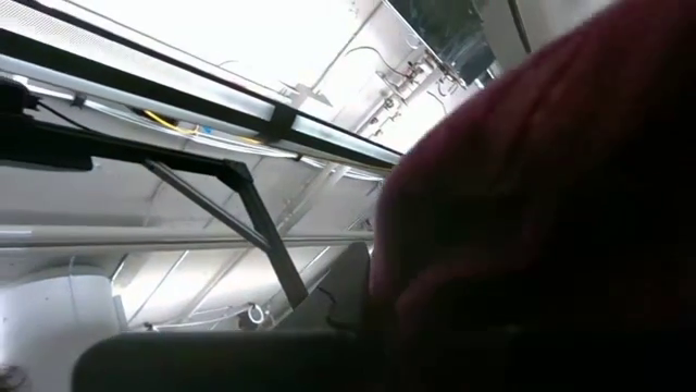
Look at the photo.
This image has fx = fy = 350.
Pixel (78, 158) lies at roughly 0.59 m from the camera.
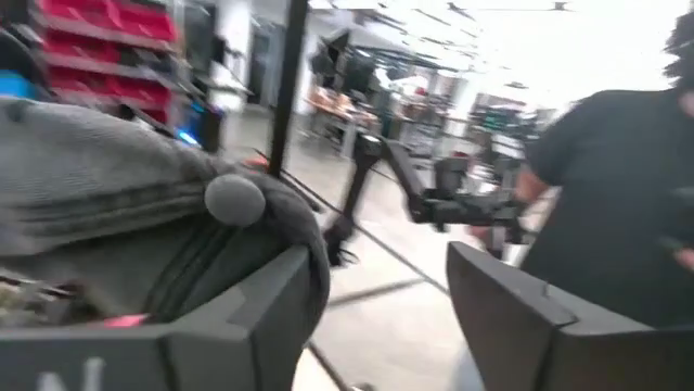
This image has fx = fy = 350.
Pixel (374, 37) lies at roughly 5.29 m from the camera.
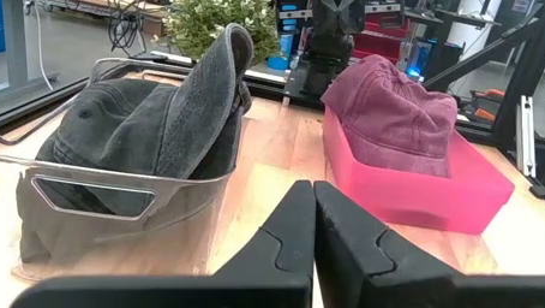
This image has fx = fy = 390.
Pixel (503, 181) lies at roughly 0.45 m from the camera.
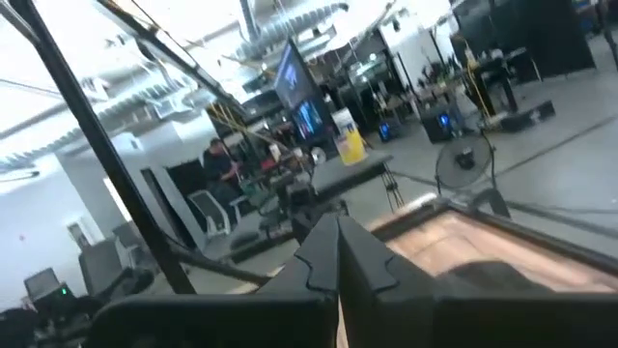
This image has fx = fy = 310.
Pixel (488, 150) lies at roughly 2.92 m from the camera.
